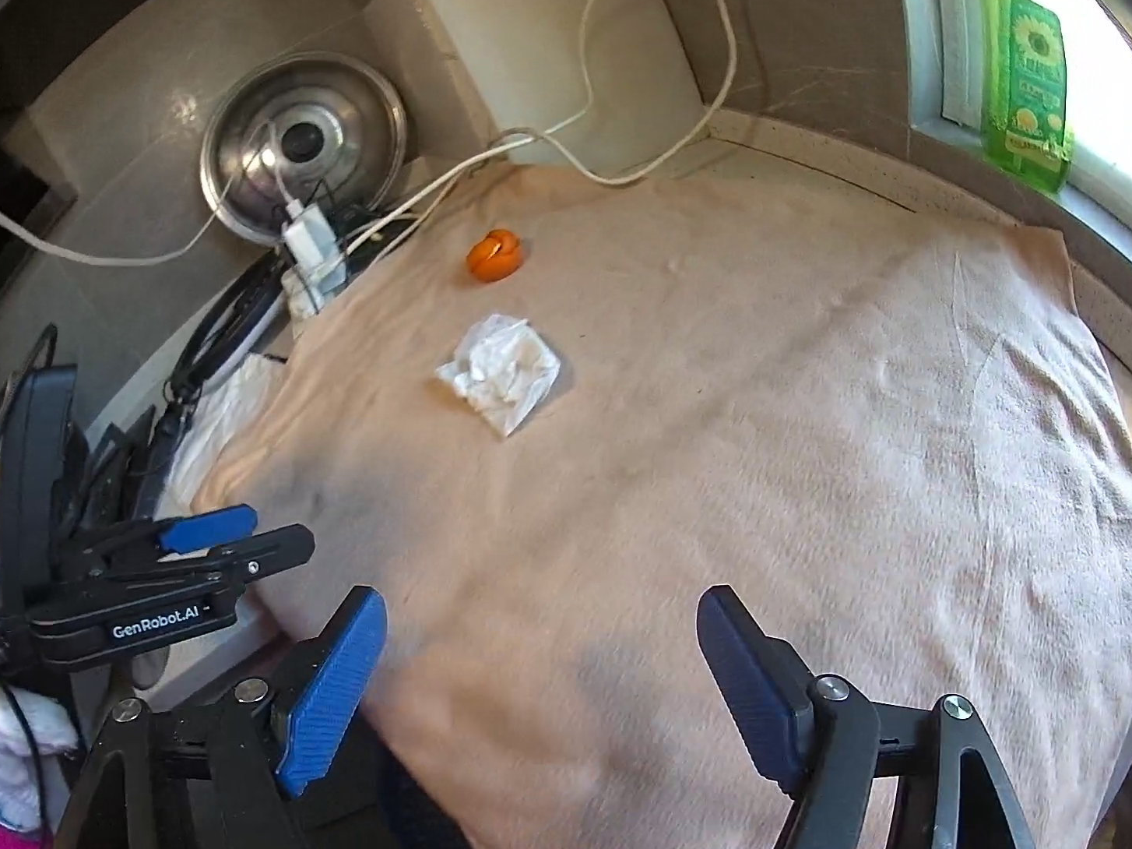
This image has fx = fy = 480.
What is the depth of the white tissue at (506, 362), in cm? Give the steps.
Real span ≈ 6.0 cm
Opposite edges: (469, 404), (534, 332)
Apparent span = sqrt((534 - 469)^2 + (404 - 332)^2) = 97 px
Distance from the camera = focal length * real span / apparent span = 480 * 6.0 / 97 = 29.7 cm
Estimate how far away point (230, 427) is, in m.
0.406
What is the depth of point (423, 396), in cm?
31.1
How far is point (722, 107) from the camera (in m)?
0.437
